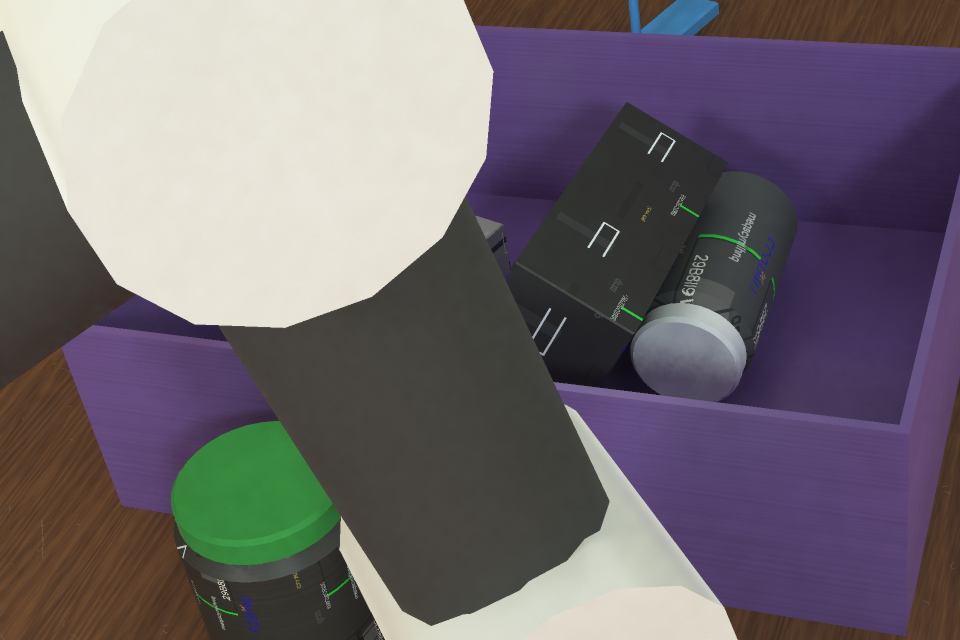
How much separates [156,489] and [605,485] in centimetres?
37.0

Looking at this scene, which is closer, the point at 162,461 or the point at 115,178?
the point at 115,178

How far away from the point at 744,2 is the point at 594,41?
28.7 cm

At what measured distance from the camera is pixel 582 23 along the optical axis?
1210mm

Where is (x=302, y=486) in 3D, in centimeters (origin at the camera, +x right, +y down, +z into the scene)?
(-7.6, 7.1, 71.9)

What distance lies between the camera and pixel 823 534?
0.714 meters

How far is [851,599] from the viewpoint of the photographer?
733 millimetres

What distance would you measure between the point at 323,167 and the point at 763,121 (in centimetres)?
60.1

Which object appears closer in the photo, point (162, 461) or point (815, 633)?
point (815, 633)

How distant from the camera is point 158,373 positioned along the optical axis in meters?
0.798

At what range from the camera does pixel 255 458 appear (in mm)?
738

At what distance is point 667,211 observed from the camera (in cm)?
83.0

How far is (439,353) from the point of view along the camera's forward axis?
0.449 meters

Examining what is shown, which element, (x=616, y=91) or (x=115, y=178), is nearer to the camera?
(x=115, y=178)

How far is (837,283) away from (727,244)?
0.094 metres

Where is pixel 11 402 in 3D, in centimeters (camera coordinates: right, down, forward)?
(-26.7, 4.7, 95.8)

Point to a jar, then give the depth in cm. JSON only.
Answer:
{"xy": [264, 543], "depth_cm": 69.8}

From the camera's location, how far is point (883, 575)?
2.351 ft
